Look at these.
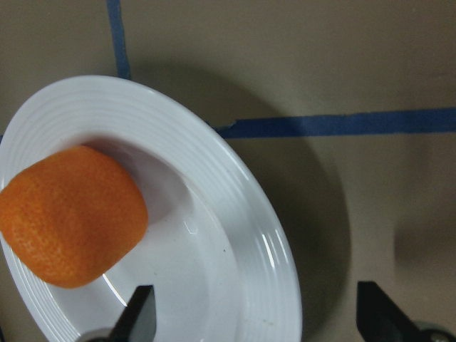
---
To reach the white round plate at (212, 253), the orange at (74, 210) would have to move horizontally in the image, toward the right.
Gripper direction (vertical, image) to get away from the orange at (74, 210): down.
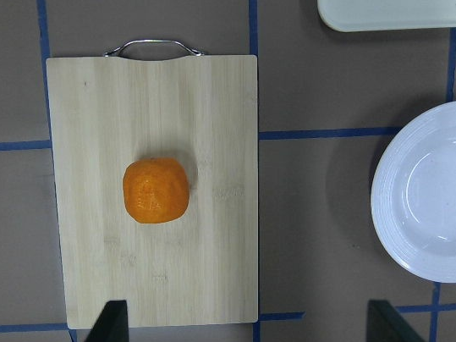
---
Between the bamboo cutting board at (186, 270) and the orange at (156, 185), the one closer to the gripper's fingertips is the orange.
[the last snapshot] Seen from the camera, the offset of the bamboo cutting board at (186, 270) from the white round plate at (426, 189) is 30.0 cm to the left, 10.0 cm down and 0.5 cm back.
